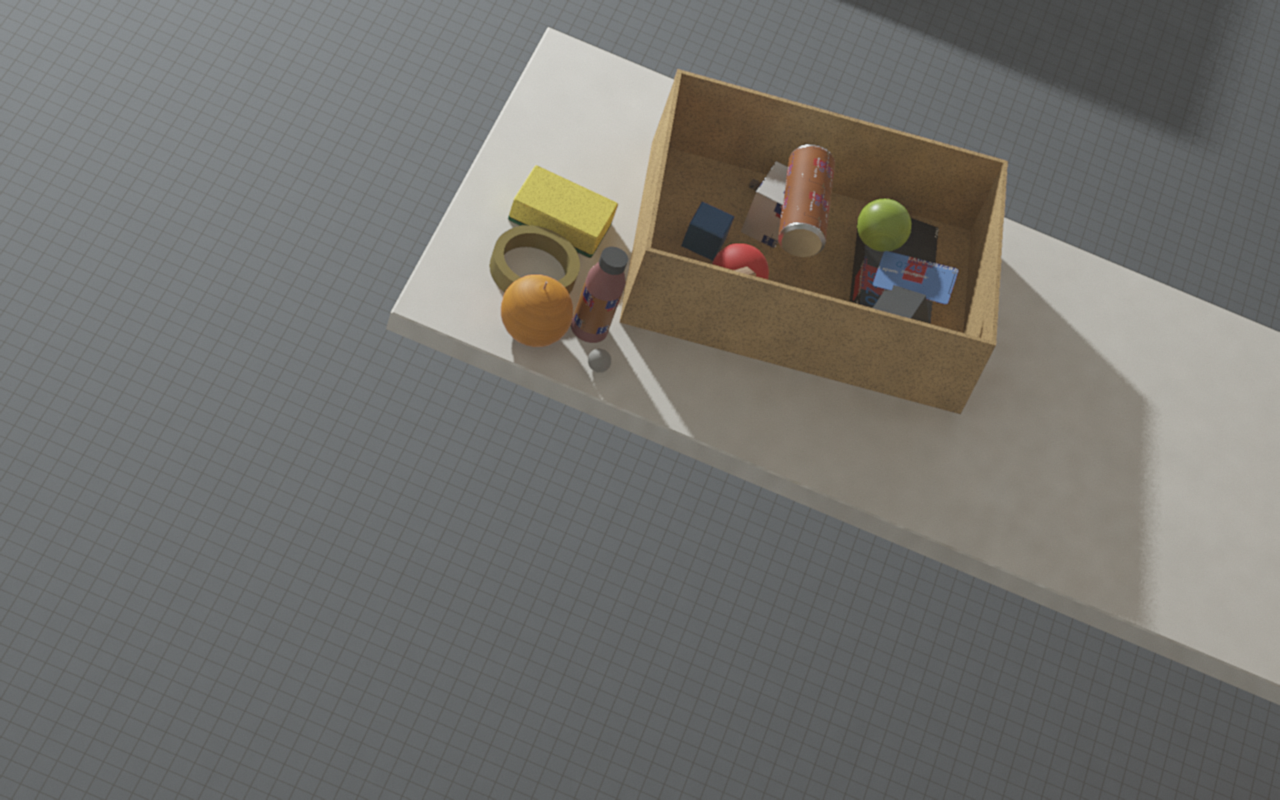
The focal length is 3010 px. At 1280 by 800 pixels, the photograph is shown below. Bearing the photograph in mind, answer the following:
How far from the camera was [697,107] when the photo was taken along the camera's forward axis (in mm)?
3498

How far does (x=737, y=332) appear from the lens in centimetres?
333.9

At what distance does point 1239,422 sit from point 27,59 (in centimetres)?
193.5

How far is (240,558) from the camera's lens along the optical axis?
395.5cm

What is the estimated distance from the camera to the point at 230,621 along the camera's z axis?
3886mm

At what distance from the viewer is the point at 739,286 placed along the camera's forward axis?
3286 mm

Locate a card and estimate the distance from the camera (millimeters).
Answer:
[916, 276], 3379 millimeters

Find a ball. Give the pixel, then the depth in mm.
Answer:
[599,360], 3274 mm

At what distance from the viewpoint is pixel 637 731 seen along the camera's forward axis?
12.908 ft

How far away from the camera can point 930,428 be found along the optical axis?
3.365 metres

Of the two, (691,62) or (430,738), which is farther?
(691,62)

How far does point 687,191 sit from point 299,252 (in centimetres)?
98.8

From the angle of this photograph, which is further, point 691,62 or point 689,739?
point 691,62

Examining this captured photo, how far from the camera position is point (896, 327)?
330.2cm

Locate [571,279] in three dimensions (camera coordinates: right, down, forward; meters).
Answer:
(-0.076, -0.134, 3.341)

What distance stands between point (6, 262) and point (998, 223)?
4.885ft

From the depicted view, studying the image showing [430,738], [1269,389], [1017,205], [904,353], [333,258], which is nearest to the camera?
[904,353]

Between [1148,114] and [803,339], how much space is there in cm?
184.8

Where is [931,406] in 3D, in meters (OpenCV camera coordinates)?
(0.328, 0.007, 3.387)
